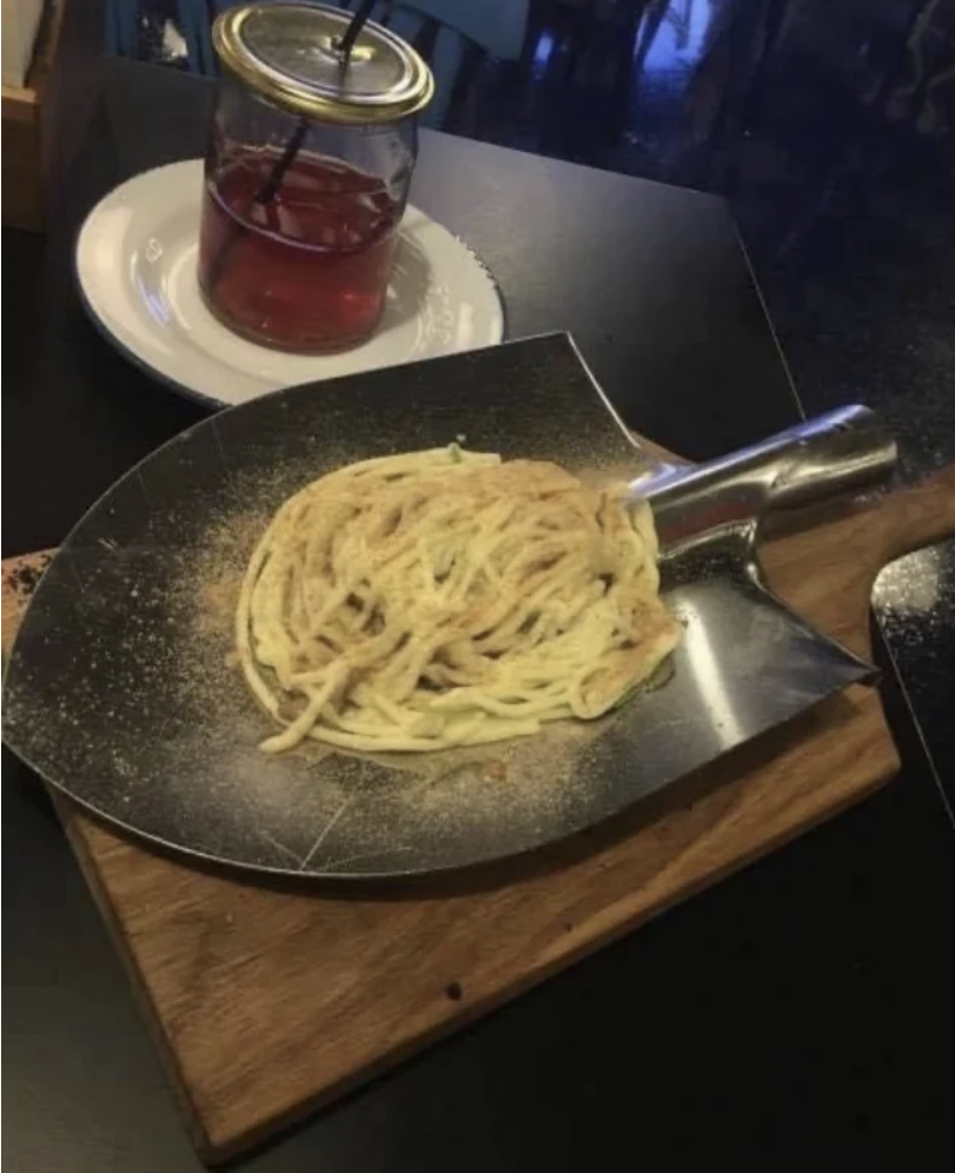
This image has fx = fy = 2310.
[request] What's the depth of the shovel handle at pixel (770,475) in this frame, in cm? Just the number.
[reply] 91.7
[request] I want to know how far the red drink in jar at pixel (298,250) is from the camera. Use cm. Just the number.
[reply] 94.2
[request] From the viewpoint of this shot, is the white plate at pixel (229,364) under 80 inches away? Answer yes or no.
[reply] Yes.
